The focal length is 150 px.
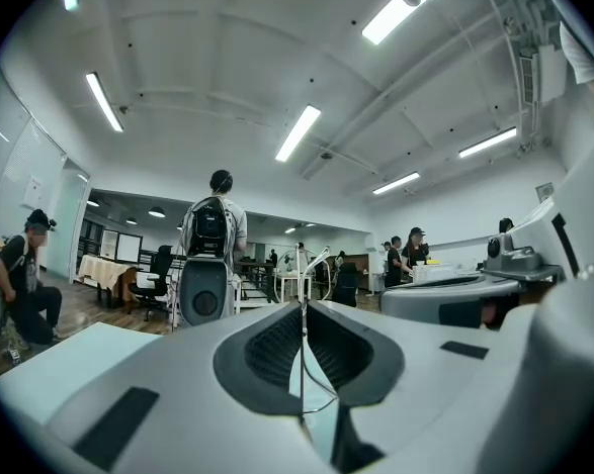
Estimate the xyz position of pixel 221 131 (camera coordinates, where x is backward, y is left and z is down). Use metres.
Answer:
(-2.764, 1.700, -2.315)

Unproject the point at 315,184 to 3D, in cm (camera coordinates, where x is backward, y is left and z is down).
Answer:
(-430.4, -53.3, -154.4)

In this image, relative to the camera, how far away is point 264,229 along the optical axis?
6.015 m

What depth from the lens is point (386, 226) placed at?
15.529 feet

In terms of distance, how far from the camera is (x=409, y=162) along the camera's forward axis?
292.3 centimetres

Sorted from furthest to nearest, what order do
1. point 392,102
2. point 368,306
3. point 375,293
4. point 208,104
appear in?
point 375,293
point 368,306
point 208,104
point 392,102

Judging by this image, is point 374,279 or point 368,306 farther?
point 374,279

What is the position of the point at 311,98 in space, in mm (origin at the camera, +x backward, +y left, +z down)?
(-2002, -230, -2328)

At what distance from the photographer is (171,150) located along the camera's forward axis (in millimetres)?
2637

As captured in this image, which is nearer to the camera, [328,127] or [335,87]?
[335,87]

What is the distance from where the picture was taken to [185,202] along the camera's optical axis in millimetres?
2857

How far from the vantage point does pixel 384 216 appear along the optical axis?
481.3cm

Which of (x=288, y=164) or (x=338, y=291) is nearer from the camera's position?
(x=338, y=291)

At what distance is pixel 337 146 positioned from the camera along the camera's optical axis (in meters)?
2.886

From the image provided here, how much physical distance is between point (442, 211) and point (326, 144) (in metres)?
3.676

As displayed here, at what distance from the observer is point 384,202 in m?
4.814

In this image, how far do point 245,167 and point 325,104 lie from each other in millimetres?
2282

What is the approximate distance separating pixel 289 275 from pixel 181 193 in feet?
9.983

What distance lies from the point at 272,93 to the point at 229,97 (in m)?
0.801

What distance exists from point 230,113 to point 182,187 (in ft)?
5.995

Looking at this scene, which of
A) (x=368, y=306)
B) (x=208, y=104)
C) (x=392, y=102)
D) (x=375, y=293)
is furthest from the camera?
(x=375, y=293)

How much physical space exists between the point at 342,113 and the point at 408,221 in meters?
3.691

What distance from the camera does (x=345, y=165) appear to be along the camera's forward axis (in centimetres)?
359.1
